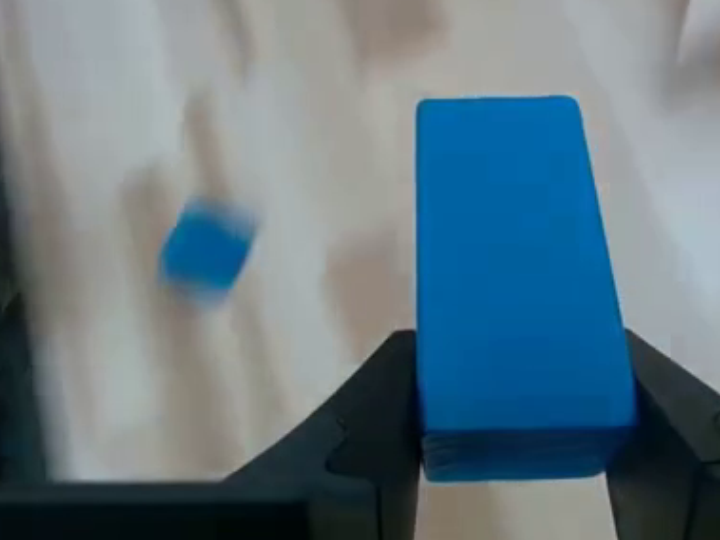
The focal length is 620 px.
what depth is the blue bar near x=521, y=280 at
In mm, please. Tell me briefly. Roughly 84 mm.
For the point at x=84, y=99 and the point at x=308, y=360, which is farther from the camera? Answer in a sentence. The point at x=84, y=99 is further away.
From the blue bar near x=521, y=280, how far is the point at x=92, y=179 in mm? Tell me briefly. Close to 291 mm.
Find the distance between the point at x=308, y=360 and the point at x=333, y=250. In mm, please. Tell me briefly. Estimated: 49 mm.
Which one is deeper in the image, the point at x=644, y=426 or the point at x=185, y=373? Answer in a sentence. The point at x=185, y=373 is further.
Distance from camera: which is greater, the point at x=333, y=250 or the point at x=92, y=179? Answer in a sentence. I think the point at x=92, y=179.
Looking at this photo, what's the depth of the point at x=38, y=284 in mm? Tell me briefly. About 325 mm from the camera.
